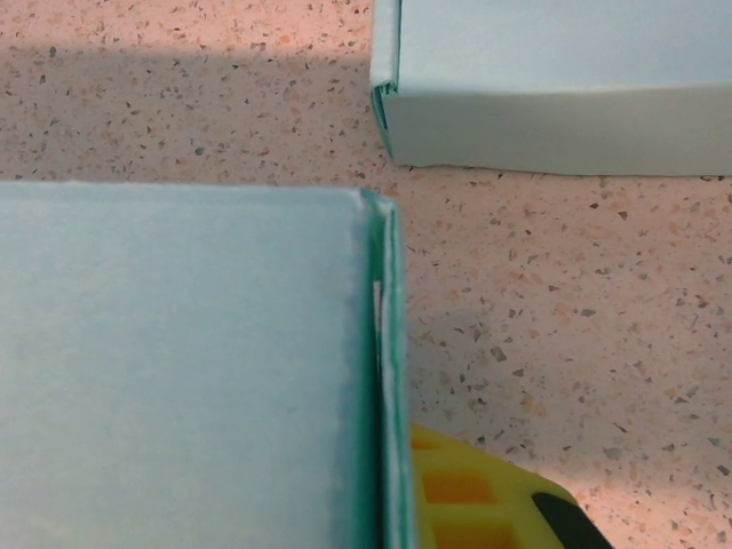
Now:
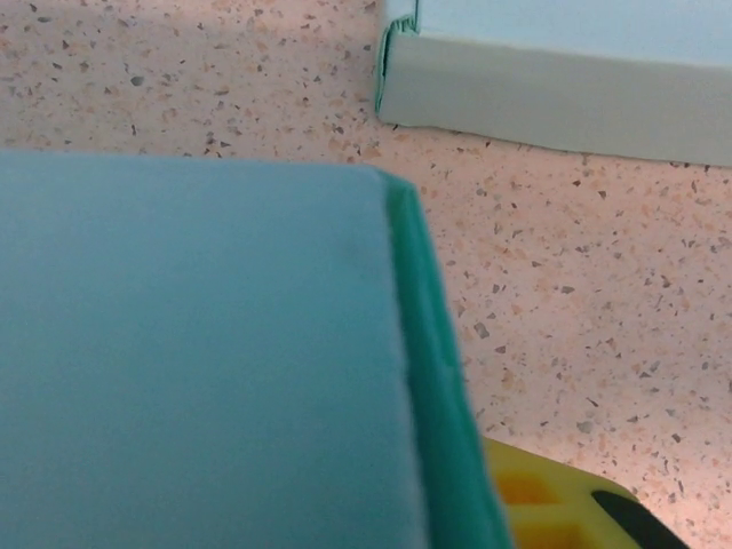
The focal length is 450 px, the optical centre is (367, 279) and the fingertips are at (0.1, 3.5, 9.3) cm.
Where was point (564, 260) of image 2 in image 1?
[583, 283]
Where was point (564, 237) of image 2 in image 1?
[582, 260]
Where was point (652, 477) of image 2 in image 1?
[695, 512]
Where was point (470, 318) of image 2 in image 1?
[487, 342]
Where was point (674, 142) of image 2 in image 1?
[695, 157]
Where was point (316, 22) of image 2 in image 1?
[339, 85]
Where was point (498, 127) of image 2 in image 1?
[507, 160]
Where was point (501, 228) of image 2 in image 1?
[516, 254]
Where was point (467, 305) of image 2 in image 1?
[483, 330]
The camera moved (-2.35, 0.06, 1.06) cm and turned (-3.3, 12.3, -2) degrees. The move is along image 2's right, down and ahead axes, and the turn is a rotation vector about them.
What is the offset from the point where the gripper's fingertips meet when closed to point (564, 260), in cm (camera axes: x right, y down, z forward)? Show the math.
In image 1: (583, 283)
Lens distortion: small
With the camera's turn undone = (583, 283) rotated by (3.3, -12.3, 2) degrees = (474, 263)
Parallax in x = 474 - 564 = -90 px
Pixels from centre = 474 - 367 = 107 px
Depth = (focal length * move right - pixels from centre * move ahead) / parallax = (450 * (-2.35) - 107 * 1.06) / (-90) = (-1057.5 - 113.42) / (-90) = -1170.92 / (-90) = 13.0 cm
Right of the camera = (x - centre x) * depth / focal length = (564 - 367) * 13.0 / 450 = 5.7 cm
Down from the camera = (y - centre y) * depth / focal length = (260 - 279) * 13.0 / 450 = -0.5 cm
Offset = (right, down, depth) - fingertips = (5.7, -0.5, 13.0) - (0.1, 3.5, 9.3) = (5.6, -4.0, 3.7) cm
Between the fingers? no
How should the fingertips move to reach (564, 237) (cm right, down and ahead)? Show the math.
In image 1: (582, 260)
Lens distortion: small
With the camera's turn undone = (582, 260) rotated by (3.3, -12.3, 2) degrees = (474, 242)
Parallax in x = 474 - 564 = -90 px
Pixels from centre = 474 - 367 = 107 px
Depth = (focal length * move right - pixels from centre * move ahead) / parallax = (450 * (-2.35) - 107 * 1.06) / (-90) = (-1057.5 - 113.42) / (-90) = -1170.92 / (-90) = 13.0 cm
Right of the camera = (x - centre x) * depth / focal length = (564 - 367) * 13.0 / 450 = 5.7 cm
Down from the camera = (y - centre y) * depth / focal length = (237 - 279) * 13.0 / 450 = -1.2 cm
Offset = (right, down, depth) - fingertips = (5.7, -1.2, 13.0) - (0.1, 3.5, 9.3) = (5.6, -4.7, 3.7) cm
Between the fingers? no
